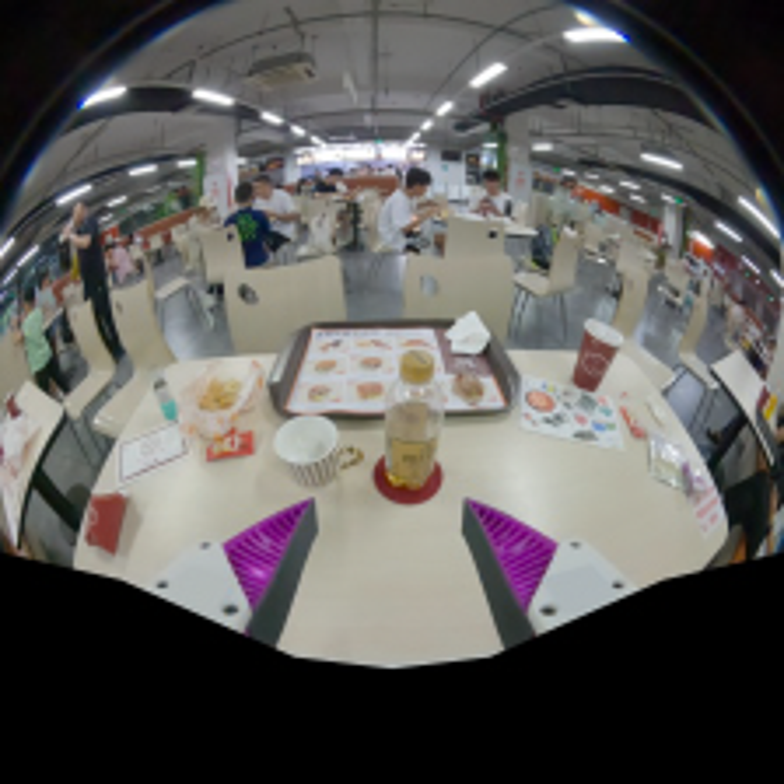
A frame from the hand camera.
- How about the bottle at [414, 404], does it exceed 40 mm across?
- yes
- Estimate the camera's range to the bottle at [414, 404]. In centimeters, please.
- 27.6 cm
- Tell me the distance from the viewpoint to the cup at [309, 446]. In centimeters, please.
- 39.8 cm
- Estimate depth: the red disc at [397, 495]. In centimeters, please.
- 36.5 cm
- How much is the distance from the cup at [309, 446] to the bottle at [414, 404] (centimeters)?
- 19.1 cm
